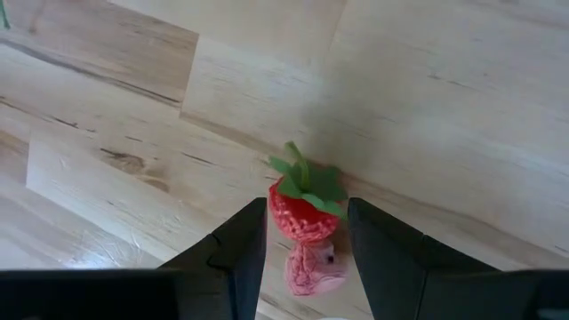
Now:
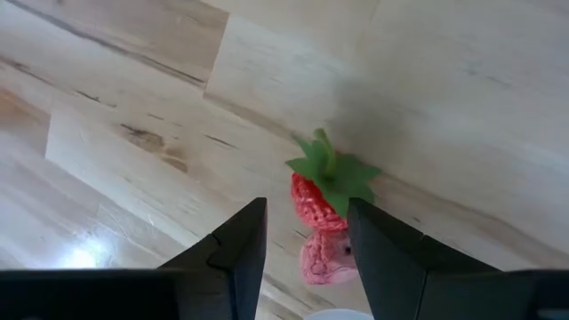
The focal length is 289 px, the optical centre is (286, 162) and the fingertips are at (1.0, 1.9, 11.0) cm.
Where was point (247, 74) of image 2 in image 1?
[220, 91]
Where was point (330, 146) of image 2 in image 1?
[302, 158]
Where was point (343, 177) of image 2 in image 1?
[320, 186]
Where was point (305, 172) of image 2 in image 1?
[281, 185]
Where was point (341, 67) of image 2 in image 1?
[310, 79]
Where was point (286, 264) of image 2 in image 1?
[272, 276]
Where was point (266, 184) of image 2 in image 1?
[246, 198]
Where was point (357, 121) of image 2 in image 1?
[329, 130]
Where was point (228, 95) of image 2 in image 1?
[203, 113]
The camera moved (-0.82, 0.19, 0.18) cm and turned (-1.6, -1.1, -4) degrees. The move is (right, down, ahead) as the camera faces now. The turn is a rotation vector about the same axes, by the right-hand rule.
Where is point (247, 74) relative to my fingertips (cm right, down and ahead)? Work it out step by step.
Same point in image 1: (220, 91)
Lens distortion: small
Corrected for the turn = (220, 91) rotated by (1.6, 1.1, 4) degrees = (231, 78)
Disparity in x = 231 − 247 = -16 px
Pixels from centre = 231 − 286 = -55 px
Depth = (focal length × move right − pixels from centre × move ahead) ÷ disparity = (289 × (-0.82) − (-55) × 0.18) ÷ (-16) = (-236.98 − (-9.9)) ÷ (-16) = -227.08 ÷ (-16) = 14.2 cm
Right of the camera = (x − centre x) × depth ÷ focal length = (247 − 286) × 14.2 ÷ 289 = -1.9 cm
Down from the camera = (y − centre y) × depth ÷ focal length = (74 − 162) × 14.2 ÷ 289 = -4.3 cm
From the fingertips = (right, down, depth) − fingertips = (-1.9, -4.3, 14.2) − (1.0, 1.9, 11.0) = (-2.9, -6.2, 3.2) cm
Between the fingers? no
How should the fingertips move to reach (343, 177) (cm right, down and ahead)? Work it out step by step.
Same point in image 1: (320, 186)
Lens distortion: small
Corrected for the turn = (320, 186) rotated by (1.6, 1.1, 4) degrees = (324, 180)
Disparity in x = 324 − 343 = -19 px
Pixels from centre = 324 − 286 = 38 px
Depth = (focal length × move right − pixels from centre × move ahead) ÷ disparity = (289 × (-0.82) − 38 × 0.18) ÷ (-19) = (-236.98 − 6.84) ÷ (-19) = -243.82 ÷ (-19) = 12.8 cm
Right of the camera = (x − centre x) × depth ÷ focal length = (343 − 286) × 12.8 ÷ 289 = 2.5 cm
Down from the camera = (y − centre y) × depth ÷ focal length = (177 − 162) × 12.8 ÷ 289 = 0.7 cm
From the fingertips = (right, down, depth) − fingertips = (2.5, 0.7, 12.8) − (1.0, 1.9, 11.0) = (1.5, -1.2, 1.8) cm
Between the fingers? no
